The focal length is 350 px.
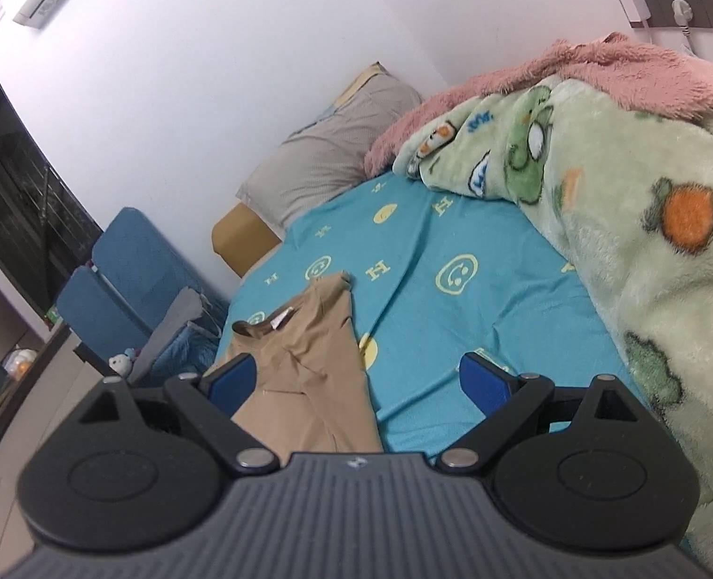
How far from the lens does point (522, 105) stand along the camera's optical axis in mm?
420

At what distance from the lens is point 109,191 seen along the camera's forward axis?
3.866 feet

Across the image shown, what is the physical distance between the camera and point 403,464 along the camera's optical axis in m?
0.058

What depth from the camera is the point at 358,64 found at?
1094mm

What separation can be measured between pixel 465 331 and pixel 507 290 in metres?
0.072

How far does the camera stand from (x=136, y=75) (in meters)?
0.976

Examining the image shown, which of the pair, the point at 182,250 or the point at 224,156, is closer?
the point at 224,156

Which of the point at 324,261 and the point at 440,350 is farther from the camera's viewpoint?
the point at 324,261

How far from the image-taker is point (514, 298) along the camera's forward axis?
38.0cm

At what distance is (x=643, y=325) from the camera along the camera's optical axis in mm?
178

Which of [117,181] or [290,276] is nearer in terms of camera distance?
[290,276]

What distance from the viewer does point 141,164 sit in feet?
3.780

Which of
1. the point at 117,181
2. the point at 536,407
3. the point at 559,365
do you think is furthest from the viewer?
the point at 117,181

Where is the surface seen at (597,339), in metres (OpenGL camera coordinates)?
(0.227, -0.050, -0.273)

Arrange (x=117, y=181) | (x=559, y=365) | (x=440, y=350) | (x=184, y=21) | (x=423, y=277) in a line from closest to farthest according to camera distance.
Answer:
(x=559, y=365), (x=440, y=350), (x=423, y=277), (x=184, y=21), (x=117, y=181)

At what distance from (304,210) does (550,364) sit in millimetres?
880

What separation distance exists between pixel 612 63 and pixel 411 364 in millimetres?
455

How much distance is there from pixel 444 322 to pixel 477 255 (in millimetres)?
122

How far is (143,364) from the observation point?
3.639ft

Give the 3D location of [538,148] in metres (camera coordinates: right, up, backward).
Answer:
(0.228, 0.174, -0.371)

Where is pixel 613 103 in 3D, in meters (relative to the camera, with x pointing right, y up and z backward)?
(0.261, 0.186, -0.246)

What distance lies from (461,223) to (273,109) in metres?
0.927

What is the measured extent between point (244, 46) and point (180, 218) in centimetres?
72.6
